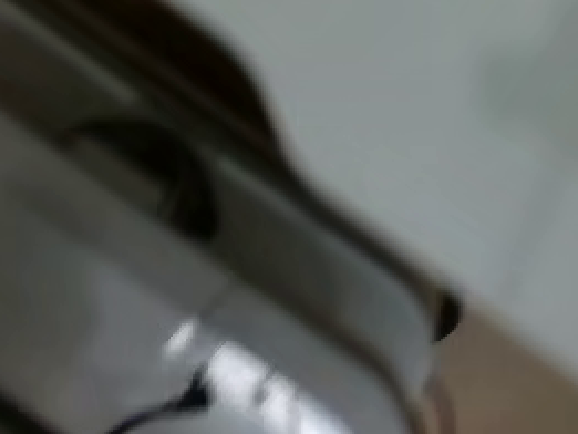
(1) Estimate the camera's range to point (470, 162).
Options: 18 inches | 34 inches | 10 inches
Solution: 18 inches
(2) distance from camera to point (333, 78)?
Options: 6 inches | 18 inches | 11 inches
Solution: 18 inches
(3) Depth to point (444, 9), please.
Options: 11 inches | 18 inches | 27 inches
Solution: 18 inches
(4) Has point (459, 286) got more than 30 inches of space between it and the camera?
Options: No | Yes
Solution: No
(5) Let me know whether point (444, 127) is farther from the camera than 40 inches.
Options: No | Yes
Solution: No
